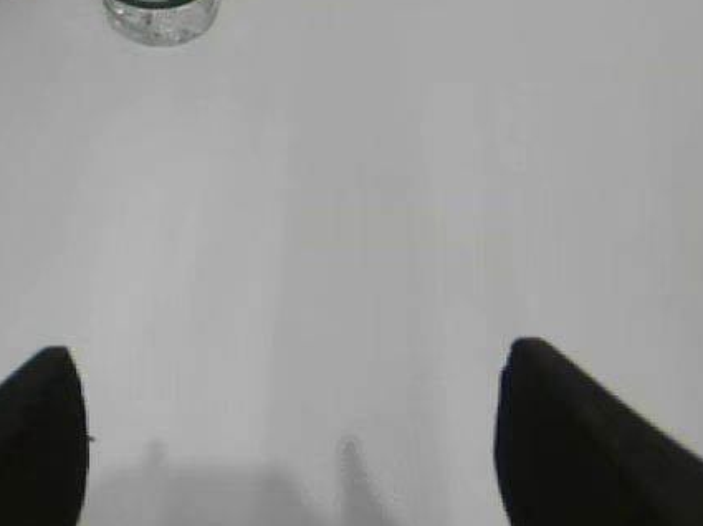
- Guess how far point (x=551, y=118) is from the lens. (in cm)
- approx. 38.7 cm
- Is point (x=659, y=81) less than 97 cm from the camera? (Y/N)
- Y
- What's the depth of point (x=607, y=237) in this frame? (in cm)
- approx. 35.1 cm
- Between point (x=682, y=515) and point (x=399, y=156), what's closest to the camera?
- point (x=682, y=515)
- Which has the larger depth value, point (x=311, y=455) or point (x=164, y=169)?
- point (x=164, y=169)
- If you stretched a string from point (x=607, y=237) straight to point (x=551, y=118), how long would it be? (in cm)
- approx. 6.9 cm
